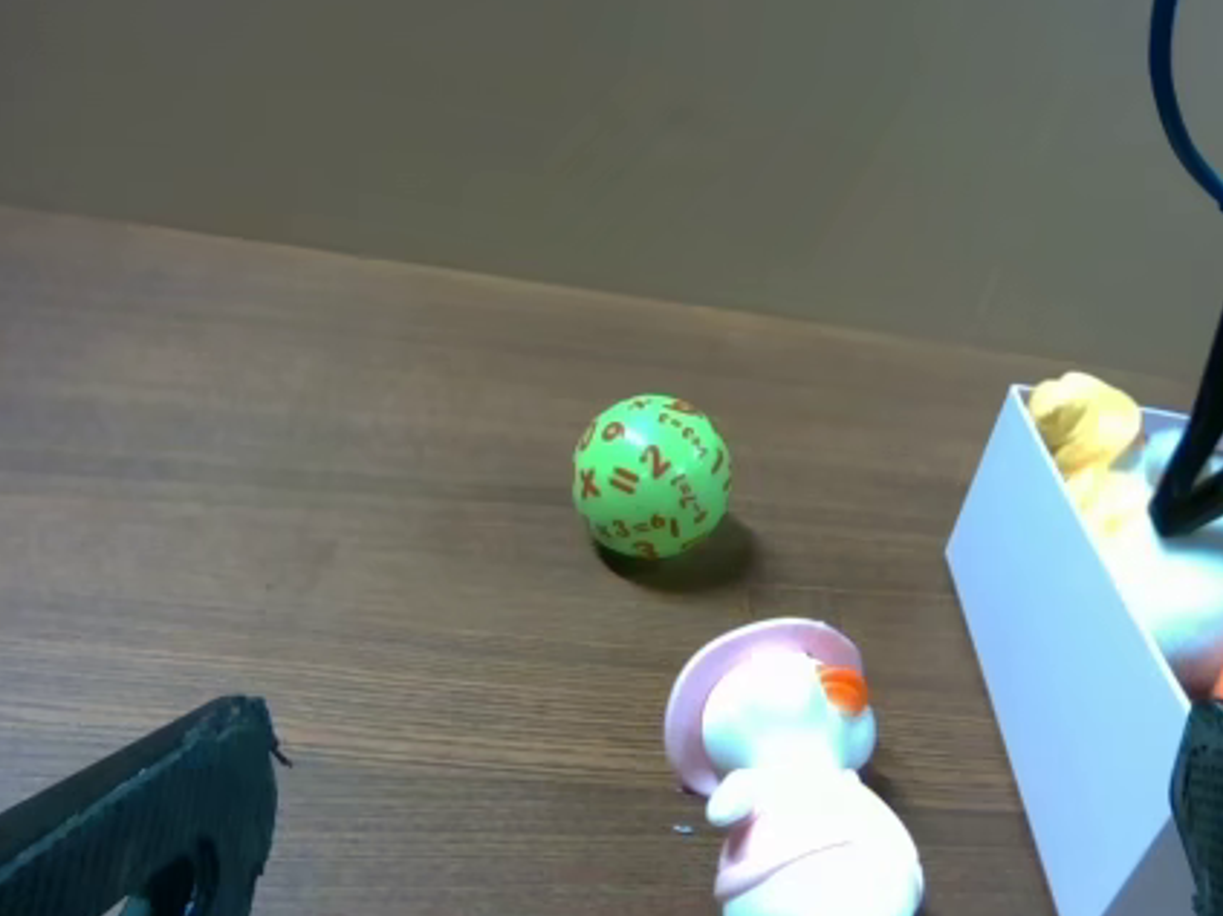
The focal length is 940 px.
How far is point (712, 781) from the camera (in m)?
0.277
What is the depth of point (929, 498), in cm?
47.3
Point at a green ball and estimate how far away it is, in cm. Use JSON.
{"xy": [654, 469], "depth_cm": 35.2}
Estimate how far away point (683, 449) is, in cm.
35.8
